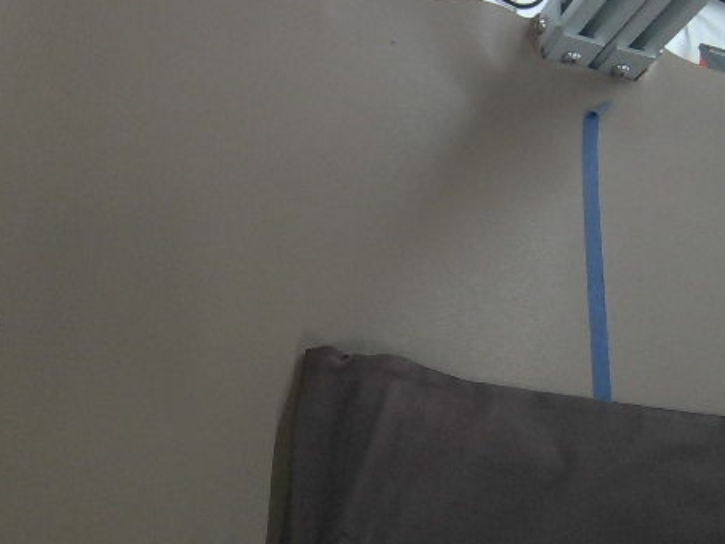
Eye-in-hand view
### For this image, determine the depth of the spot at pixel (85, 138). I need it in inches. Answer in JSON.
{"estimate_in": 13.7}

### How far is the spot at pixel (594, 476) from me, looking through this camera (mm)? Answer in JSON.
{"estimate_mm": 353}

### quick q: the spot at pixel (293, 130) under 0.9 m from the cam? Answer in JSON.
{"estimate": true}

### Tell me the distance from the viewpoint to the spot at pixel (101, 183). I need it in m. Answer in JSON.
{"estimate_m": 0.342}

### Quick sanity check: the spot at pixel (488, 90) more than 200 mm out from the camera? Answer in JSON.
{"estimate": true}

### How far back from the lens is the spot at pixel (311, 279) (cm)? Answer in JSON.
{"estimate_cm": 35.3}

